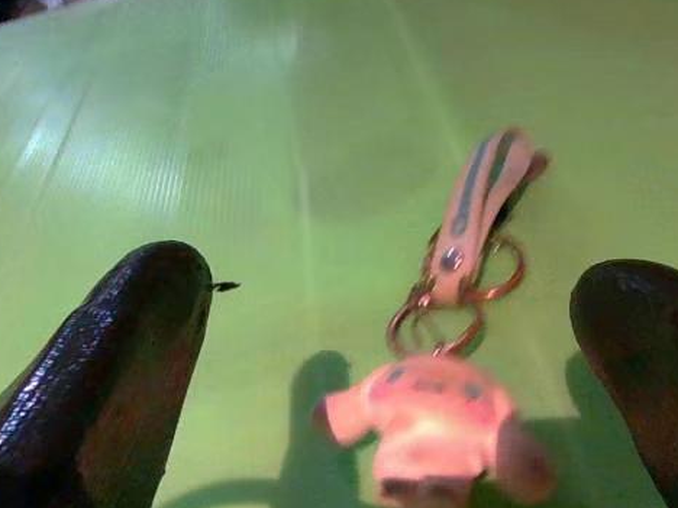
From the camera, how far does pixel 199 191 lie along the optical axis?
0.246 metres

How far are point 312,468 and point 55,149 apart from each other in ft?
0.743

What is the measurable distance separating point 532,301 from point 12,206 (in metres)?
0.232

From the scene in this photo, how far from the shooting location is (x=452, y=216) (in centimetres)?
18.5

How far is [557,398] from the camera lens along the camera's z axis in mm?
150

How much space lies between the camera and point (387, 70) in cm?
27.8

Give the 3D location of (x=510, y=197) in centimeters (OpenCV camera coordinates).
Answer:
(5.9, -2.0, 20.1)

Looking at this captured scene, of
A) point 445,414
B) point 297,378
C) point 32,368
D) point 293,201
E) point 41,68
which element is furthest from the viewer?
point 41,68

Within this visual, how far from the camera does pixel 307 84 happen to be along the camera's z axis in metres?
0.285

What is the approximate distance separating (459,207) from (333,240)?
0.048 metres

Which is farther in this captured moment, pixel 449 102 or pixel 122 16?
pixel 122 16

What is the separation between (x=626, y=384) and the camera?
0.088m

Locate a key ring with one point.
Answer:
[444,300]

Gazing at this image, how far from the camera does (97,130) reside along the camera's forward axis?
0.302 metres

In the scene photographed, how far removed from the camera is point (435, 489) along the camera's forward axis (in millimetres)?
118

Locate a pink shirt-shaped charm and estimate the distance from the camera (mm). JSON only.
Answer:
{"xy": [435, 436], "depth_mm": 121}

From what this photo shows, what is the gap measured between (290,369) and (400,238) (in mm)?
59

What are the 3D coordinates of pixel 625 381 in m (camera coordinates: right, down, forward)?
(0.043, 0.019, 0.088)

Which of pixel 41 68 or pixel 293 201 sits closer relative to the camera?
pixel 293 201

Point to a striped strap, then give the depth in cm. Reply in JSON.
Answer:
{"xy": [484, 183], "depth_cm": 18.8}
